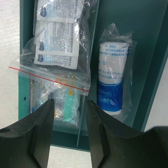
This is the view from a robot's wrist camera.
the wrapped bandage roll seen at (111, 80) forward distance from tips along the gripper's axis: 2.6 cm
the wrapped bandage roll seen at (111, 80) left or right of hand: right
